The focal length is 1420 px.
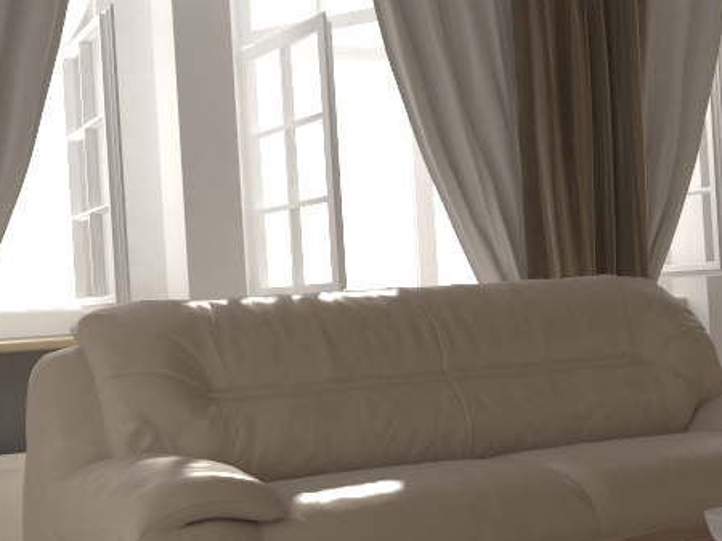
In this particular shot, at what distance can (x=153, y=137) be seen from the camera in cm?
490

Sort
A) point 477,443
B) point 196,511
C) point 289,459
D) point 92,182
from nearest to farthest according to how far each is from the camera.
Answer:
point 196,511
point 289,459
point 477,443
point 92,182

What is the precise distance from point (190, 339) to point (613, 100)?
206 cm

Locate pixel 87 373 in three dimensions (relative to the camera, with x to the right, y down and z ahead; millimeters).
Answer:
(-659, 247, 3403)

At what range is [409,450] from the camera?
350 cm

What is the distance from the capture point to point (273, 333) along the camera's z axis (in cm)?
349

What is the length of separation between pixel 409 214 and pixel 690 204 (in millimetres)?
1096

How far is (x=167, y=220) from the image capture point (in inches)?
185

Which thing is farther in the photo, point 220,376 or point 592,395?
point 592,395

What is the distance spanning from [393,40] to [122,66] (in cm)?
98

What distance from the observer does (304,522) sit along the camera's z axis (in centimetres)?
282

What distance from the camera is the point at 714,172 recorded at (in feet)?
17.5

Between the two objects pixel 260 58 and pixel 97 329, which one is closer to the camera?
pixel 97 329

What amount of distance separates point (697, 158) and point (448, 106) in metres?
1.39

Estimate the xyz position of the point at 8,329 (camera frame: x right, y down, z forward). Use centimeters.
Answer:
(-118, 20, 475)

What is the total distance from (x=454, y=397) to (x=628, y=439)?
46 centimetres

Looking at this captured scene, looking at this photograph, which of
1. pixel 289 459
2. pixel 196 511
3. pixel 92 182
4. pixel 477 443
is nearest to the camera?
pixel 196 511

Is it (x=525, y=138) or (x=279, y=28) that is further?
(x=279, y=28)

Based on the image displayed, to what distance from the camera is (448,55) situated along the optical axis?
180 inches

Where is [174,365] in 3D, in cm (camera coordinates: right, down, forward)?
(-44, 22, 331)

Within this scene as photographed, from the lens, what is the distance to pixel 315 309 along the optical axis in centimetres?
362

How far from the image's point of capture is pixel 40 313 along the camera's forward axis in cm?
480

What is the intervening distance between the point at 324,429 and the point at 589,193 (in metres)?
1.76
